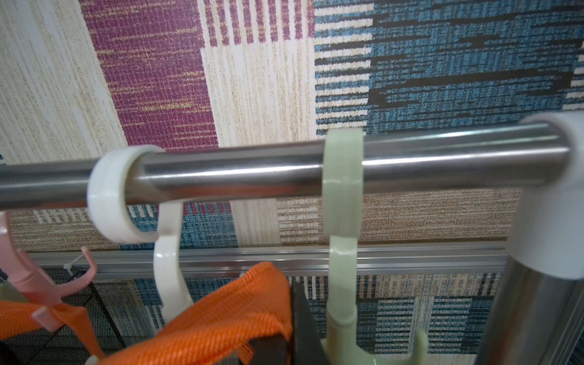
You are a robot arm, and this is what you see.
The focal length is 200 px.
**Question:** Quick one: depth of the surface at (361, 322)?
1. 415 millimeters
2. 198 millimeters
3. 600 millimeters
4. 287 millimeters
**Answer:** 1.

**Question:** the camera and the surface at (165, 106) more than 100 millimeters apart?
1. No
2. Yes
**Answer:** 2.

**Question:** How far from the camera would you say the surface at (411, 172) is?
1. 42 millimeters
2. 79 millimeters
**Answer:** 2.

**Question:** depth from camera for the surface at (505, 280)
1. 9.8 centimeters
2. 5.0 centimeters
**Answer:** 1.

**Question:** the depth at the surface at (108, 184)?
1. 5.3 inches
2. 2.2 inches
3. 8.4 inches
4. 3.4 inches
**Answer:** 4.

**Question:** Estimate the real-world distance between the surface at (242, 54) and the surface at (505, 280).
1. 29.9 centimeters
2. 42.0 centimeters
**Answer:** 1.

